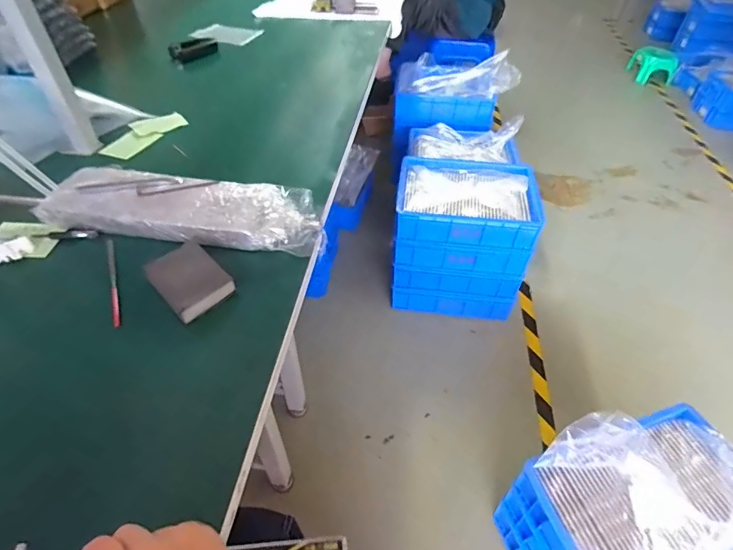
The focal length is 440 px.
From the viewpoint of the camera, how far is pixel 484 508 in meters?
1.041

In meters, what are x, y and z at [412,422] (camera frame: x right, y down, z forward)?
(0.123, 0.393, 1.161)

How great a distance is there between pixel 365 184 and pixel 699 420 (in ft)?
4.069

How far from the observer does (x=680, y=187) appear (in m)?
1.812

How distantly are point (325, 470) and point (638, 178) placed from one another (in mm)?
1742

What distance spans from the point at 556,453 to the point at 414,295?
2.240 ft

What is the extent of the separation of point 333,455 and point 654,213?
1.536m

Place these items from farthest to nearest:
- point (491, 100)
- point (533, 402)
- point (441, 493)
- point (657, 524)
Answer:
point (491, 100) → point (533, 402) → point (441, 493) → point (657, 524)

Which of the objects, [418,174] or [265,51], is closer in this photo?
[265,51]

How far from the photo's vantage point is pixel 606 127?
7.606 ft

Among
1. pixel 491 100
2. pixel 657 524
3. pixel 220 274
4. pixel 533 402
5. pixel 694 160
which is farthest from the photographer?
pixel 694 160

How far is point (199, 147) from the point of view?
849 mm

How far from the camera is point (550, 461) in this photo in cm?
78.2

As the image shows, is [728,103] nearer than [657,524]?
No

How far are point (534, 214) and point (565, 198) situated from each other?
0.715 meters

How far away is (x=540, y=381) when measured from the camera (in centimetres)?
122.0

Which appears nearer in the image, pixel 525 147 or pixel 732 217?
pixel 732 217

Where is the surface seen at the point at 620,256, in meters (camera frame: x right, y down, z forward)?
(0.888, -0.064, 1.511)

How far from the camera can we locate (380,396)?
3.974 ft

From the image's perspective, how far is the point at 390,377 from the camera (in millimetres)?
1266

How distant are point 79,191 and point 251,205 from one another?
0.242 m

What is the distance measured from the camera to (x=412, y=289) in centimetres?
136.6

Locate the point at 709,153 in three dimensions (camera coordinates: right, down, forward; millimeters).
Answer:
(1539, -546, 1930)
